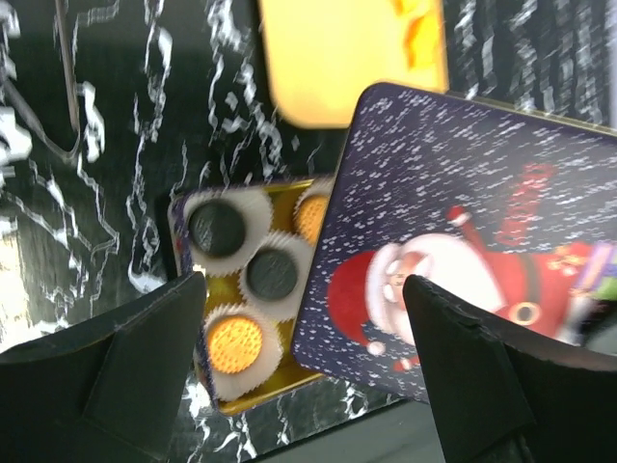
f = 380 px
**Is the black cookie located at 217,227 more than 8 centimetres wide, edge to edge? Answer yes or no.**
No.

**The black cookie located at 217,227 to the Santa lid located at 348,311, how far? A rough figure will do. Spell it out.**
Fifteen centimetres.

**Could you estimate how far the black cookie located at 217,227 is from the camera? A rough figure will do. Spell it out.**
Thirty-one centimetres.

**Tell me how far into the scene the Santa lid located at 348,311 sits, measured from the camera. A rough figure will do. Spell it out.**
Twenty-one centimetres.

